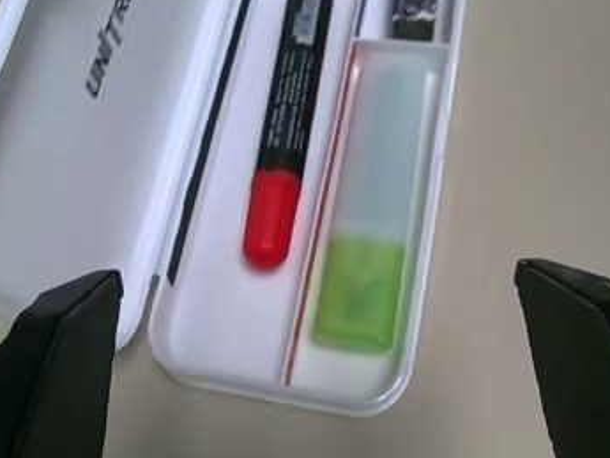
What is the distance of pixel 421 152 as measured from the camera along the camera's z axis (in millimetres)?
256

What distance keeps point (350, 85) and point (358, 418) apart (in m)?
0.125

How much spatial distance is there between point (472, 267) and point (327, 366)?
0.060 metres

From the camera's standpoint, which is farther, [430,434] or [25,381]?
[430,434]

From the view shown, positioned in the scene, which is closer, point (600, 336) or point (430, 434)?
point (600, 336)

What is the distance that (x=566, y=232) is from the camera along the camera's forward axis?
24.4 centimetres

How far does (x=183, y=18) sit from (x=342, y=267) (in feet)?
0.362

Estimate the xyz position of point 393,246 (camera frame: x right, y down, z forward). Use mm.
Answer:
(29, 6, 237)

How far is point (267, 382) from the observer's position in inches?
8.85

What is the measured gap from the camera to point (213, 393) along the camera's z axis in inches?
8.95

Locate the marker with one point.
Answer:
[282, 114]

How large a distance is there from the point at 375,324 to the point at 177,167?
0.294ft

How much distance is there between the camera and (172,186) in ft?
0.807

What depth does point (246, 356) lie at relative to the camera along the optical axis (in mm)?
230

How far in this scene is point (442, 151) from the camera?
0.845ft

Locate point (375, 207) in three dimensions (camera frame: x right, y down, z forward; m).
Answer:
(0.024, -0.008, 0.246)

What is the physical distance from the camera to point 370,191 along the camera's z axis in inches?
9.81

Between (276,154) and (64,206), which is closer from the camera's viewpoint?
(64,206)
